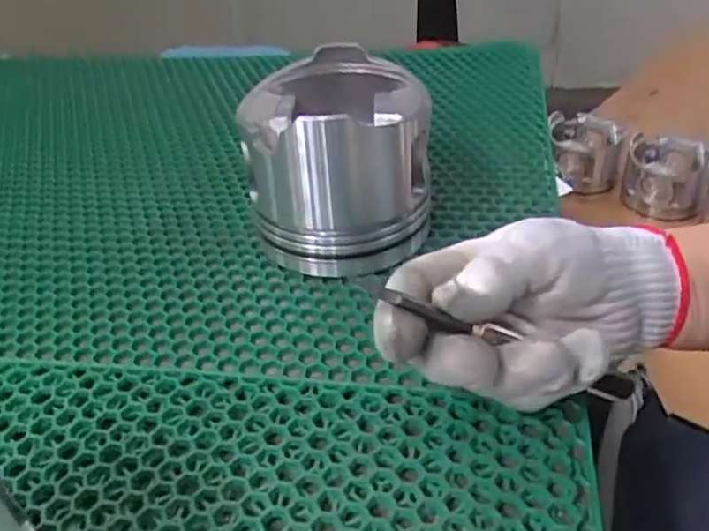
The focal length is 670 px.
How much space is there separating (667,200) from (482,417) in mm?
758

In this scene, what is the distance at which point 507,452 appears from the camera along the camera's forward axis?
0.299 m

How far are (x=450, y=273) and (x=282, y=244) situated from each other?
0.134 metres

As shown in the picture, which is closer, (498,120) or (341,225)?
(341,225)

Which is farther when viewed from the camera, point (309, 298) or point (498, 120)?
point (498, 120)

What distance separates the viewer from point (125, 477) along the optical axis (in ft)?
0.974

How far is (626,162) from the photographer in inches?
38.64

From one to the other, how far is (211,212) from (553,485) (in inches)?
8.10

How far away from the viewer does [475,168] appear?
0.502m

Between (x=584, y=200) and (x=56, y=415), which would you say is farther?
(x=584, y=200)

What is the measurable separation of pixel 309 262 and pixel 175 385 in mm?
107

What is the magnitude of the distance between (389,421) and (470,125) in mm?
318

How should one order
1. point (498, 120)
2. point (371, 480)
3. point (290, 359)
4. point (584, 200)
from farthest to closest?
point (584, 200)
point (498, 120)
point (290, 359)
point (371, 480)

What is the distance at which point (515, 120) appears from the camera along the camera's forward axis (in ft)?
1.868

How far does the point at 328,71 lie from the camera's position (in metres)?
0.448

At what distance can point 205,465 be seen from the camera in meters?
0.301

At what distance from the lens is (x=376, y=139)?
1.199 ft

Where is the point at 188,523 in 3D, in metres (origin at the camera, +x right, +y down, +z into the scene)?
(-0.069, 0.107, 0.279)

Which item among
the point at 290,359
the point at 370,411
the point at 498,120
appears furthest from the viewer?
the point at 498,120

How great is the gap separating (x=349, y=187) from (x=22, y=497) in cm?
21.9

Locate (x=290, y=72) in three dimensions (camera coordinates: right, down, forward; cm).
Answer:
(-4.3, -13.0, 45.5)

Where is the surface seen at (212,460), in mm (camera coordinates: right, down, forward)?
(-64, 88, 302)

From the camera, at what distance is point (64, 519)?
281mm
